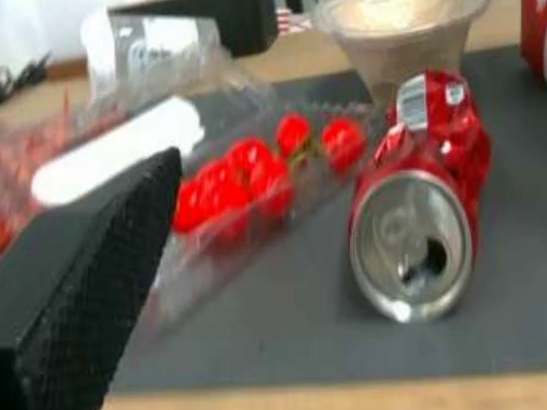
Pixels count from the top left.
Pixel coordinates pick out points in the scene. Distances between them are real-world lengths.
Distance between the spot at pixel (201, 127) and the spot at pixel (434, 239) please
~0.248 meters
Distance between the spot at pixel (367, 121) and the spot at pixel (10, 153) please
~0.253 meters
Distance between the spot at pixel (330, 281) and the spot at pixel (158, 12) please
~0.560 meters
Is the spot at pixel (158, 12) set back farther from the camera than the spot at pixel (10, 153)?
yes
